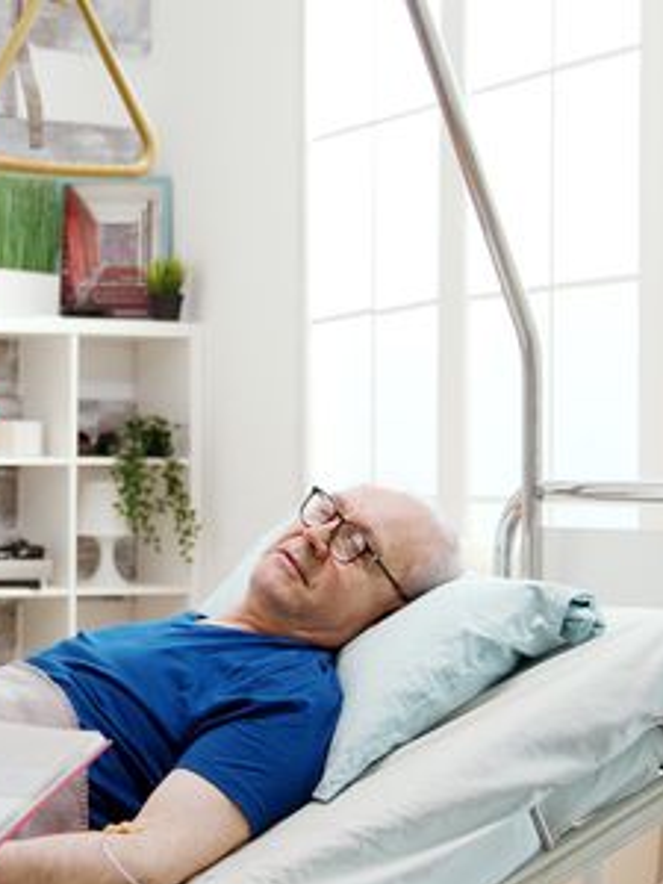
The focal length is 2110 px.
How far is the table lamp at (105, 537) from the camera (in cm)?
534.4
